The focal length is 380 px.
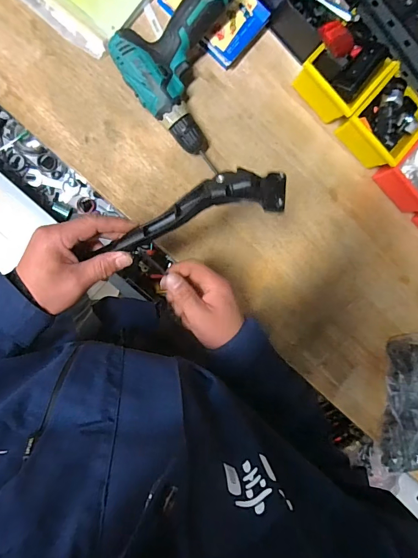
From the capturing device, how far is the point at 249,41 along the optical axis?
583 millimetres

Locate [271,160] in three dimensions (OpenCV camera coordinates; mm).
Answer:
(102, -193, 619)

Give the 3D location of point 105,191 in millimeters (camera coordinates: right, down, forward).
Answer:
(-158, -132, 569)

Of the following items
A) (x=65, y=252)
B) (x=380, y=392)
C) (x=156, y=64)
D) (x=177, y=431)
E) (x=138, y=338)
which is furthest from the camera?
(x=380, y=392)

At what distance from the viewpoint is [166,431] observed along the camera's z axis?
0.272 metres

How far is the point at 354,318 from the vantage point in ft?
2.190

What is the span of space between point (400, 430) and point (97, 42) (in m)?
0.780

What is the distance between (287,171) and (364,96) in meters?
0.152

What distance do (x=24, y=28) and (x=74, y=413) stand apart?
542 millimetres

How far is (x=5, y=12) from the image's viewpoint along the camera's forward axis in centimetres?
51.6

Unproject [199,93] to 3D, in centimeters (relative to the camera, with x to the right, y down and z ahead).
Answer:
(-1.6, -28.9, 58.8)

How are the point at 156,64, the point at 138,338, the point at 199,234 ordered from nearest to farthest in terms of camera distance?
the point at 138,338
the point at 156,64
the point at 199,234

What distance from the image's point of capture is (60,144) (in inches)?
21.61

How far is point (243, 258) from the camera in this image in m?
0.626

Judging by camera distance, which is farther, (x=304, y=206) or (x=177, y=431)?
(x=304, y=206)

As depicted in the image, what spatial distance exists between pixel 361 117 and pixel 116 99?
1.219 ft

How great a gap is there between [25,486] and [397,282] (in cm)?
66.0

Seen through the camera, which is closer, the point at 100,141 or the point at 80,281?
the point at 80,281

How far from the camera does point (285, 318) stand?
0.642 m

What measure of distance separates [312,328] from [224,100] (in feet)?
1.315

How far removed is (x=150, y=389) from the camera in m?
0.306

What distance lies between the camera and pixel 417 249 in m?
0.686
